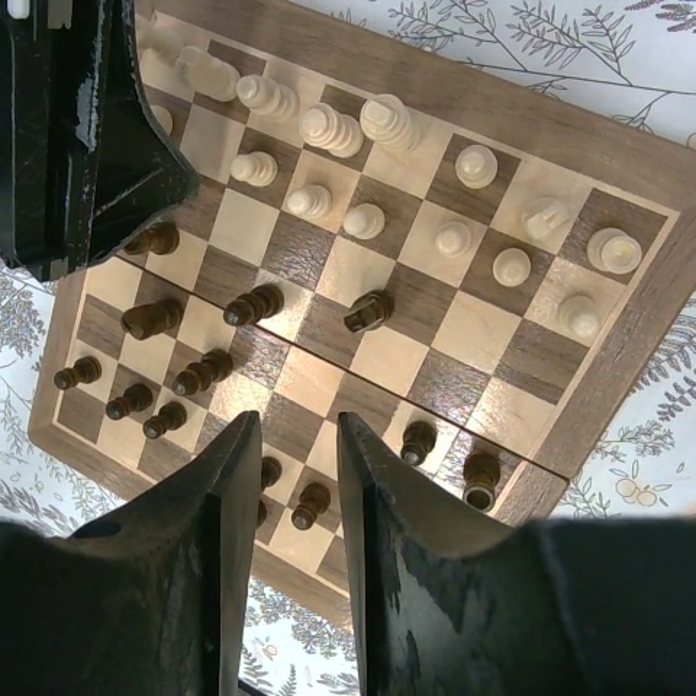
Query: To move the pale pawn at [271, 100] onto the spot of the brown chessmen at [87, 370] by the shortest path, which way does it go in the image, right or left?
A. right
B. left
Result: B. left
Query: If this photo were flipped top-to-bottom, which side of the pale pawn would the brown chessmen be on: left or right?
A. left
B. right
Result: A. left
